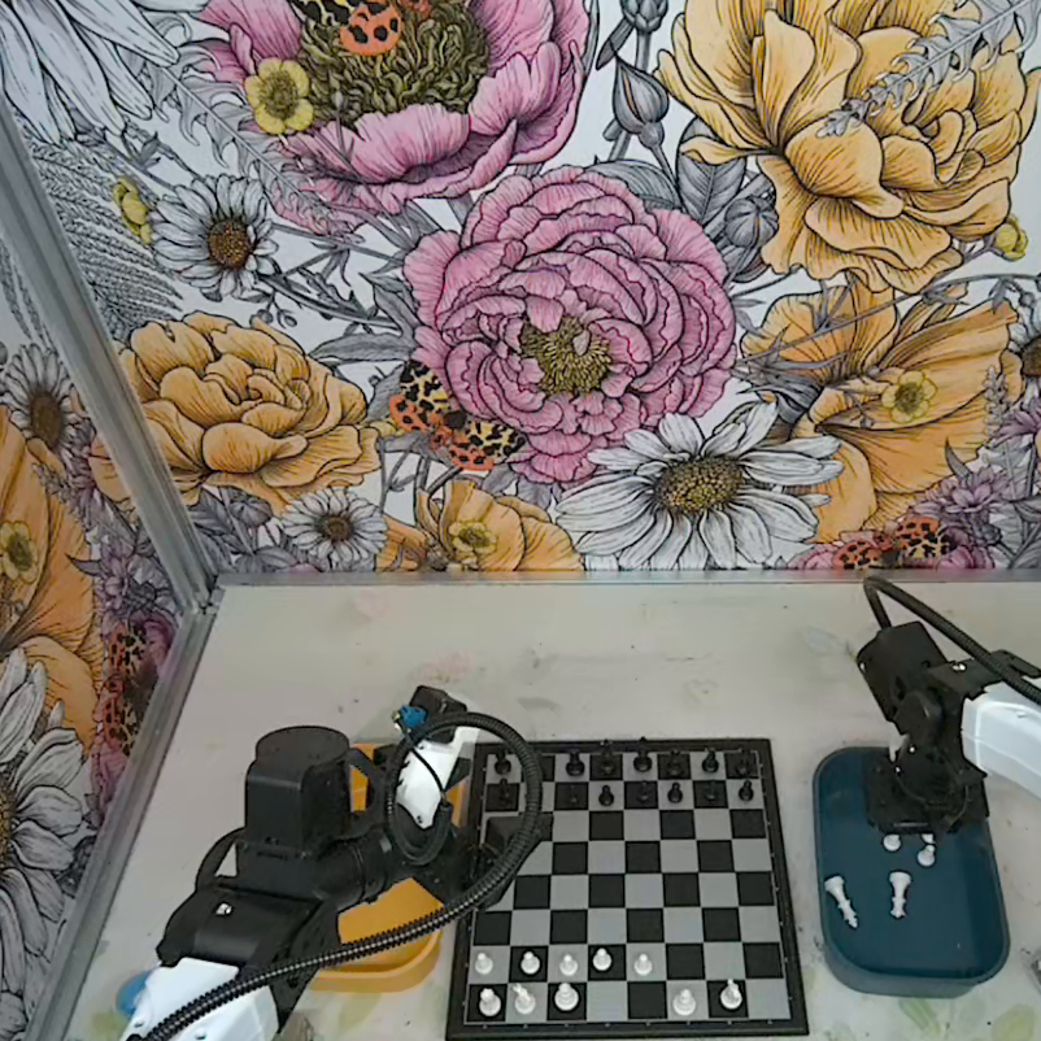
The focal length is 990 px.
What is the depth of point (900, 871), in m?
0.954
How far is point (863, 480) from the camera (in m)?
1.172
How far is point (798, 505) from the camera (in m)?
1.193
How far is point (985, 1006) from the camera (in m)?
0.893
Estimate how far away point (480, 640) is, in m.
1.177
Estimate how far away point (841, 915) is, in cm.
94.1
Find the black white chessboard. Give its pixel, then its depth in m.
(653, 904), 0.936 m
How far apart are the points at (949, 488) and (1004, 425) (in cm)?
9.9
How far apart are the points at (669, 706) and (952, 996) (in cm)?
42.2
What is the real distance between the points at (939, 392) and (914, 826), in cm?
49.9
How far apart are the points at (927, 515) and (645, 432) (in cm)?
37.1
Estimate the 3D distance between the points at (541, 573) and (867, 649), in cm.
56.9
